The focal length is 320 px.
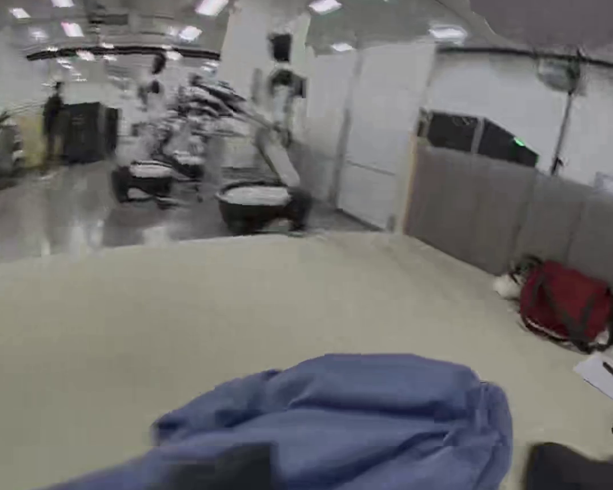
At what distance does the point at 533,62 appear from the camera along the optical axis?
4.89m

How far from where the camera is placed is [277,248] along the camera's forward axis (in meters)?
0.90

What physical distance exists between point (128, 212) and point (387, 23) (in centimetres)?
819.7

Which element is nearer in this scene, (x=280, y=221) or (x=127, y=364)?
(x=127, y=364)

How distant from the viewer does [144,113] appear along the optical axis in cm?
306.9

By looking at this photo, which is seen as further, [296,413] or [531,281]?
[531,281]

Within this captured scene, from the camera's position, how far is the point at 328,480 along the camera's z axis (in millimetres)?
230

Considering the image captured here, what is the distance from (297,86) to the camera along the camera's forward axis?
2264mm

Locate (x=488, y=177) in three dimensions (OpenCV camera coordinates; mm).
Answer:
(541, -229, 883)

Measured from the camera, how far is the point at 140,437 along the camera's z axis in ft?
0.92

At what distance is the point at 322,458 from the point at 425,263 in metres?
0.76

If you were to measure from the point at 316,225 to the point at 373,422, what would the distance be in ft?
8.89

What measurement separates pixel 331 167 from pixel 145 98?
2148 mm

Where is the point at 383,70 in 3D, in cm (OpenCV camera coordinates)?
(62.2, -168.8, 280.1)

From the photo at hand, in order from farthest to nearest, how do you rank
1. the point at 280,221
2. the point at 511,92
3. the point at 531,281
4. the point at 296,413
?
the point at 511,92 → the point at 280,221 → the point at 531,281 → the point at 296,413

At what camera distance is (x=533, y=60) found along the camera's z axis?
15.992ft

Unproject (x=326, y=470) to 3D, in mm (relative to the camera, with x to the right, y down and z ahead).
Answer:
(7, 189, 232)

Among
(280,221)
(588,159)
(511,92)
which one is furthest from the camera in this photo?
(511,92)

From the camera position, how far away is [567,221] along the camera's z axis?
65.8 cm

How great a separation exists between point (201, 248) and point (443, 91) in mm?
7879

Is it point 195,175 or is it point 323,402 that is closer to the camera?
point 323,402

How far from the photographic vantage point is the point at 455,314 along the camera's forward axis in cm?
61.1

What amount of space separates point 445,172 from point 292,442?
1.01 m
